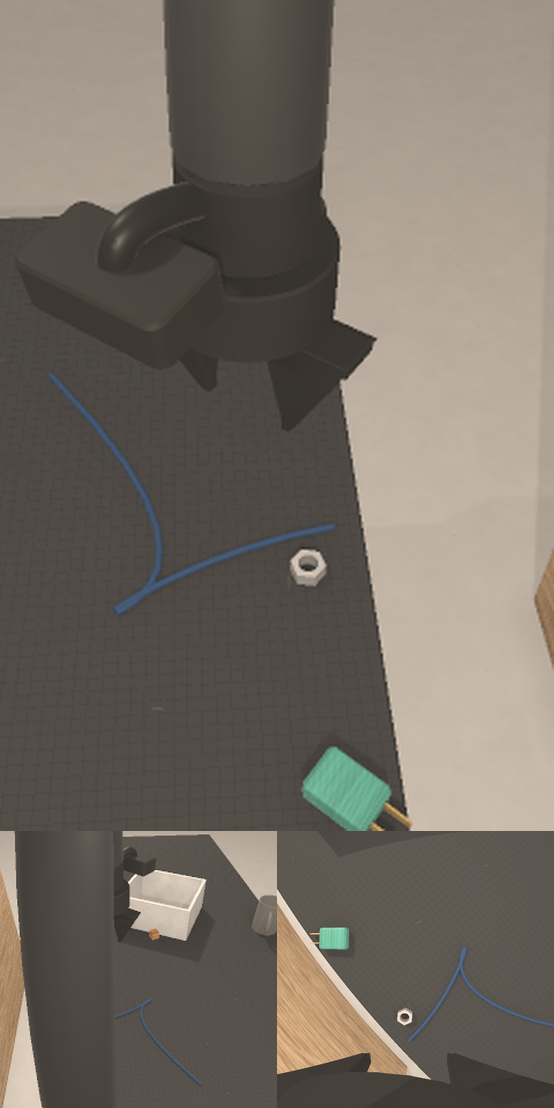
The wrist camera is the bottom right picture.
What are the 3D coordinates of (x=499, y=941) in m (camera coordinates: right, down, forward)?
(0.112, -0.038, 0.273)

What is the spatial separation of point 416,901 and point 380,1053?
0.851 metres

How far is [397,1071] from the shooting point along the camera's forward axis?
3.149ft

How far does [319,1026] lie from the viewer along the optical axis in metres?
0.713

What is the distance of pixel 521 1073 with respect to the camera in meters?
0.297

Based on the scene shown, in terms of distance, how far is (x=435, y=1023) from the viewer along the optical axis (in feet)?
0.954

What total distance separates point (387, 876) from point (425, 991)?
16.2 cm

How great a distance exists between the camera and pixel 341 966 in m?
0.286

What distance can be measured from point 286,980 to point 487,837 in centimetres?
77.2

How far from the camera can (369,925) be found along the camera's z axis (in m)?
0.278

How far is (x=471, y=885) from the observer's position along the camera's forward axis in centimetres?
26.6

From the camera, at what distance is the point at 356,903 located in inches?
10.81

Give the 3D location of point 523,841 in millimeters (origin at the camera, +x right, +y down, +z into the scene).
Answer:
(159, -190, 252)

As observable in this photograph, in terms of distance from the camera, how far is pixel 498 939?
0.273 m

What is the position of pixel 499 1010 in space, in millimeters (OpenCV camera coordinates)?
(118, 58, 285)
